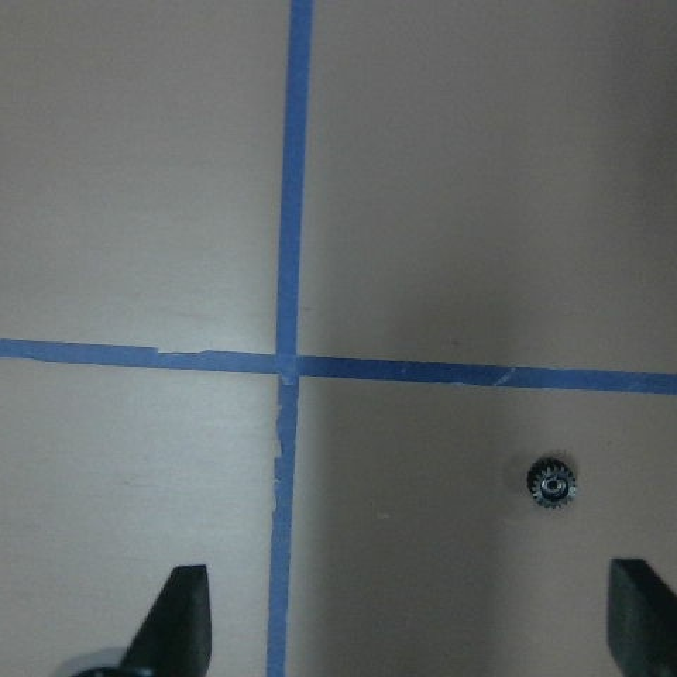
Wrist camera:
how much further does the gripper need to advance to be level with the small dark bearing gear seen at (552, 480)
~15.0 cm
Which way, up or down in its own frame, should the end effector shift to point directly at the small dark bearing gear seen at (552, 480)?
down
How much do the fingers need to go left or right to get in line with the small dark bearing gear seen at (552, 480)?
8.1 cm right
